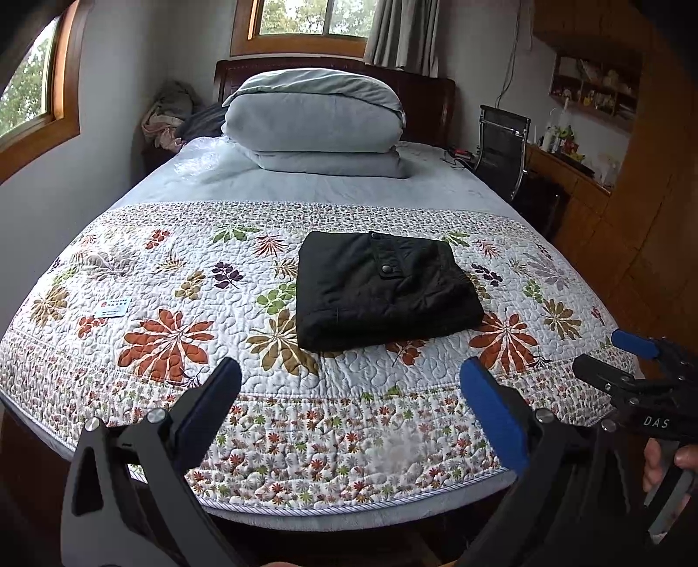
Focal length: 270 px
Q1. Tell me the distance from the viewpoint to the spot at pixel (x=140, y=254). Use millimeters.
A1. ~510 mm

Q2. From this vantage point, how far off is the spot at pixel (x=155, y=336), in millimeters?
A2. ~357 mm

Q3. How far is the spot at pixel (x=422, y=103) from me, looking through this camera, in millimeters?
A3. ~1630 mm

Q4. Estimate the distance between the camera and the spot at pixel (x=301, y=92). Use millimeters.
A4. ~832 mm

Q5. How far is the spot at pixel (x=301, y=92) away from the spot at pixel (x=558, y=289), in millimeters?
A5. ~1120 mm

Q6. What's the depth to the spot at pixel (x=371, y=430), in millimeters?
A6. ~320 mm

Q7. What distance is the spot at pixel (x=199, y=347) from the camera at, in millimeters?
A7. ~366 mm

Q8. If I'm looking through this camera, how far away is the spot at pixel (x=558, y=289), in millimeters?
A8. ~586 mm

